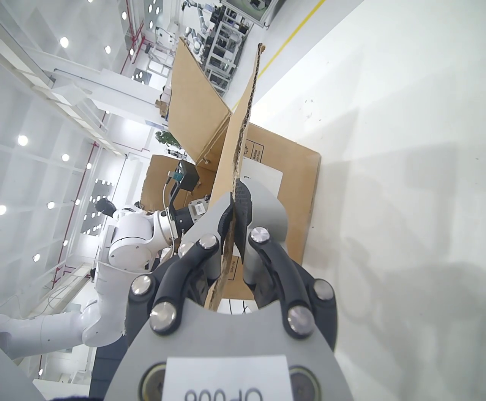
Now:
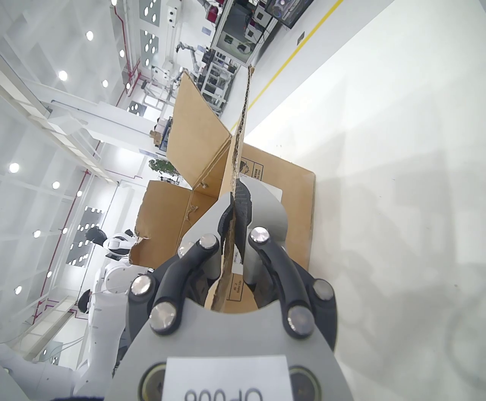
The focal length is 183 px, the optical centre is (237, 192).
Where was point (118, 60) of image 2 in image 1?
[120, 23]
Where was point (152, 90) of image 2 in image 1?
[156, 55]
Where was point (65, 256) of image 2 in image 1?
[79, 226]
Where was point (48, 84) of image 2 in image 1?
[50, 52]
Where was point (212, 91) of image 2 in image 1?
[221, 54]
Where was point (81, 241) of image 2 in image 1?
[93, 212]
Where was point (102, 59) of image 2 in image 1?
[104, 22]
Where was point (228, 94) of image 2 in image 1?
[238, 58]
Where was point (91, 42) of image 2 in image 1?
[92, 5]
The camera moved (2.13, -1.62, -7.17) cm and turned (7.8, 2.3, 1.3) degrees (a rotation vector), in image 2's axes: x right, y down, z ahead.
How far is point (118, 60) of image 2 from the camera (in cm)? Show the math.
In image 1: (120, 23)
Lens distortion: too large to triangulate
Depth ≈ 666.4 cm
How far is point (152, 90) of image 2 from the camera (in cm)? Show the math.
In image 1: (156, 55)
Lens distortion: too large to triangulate
Depth ≈ 517.3 cm
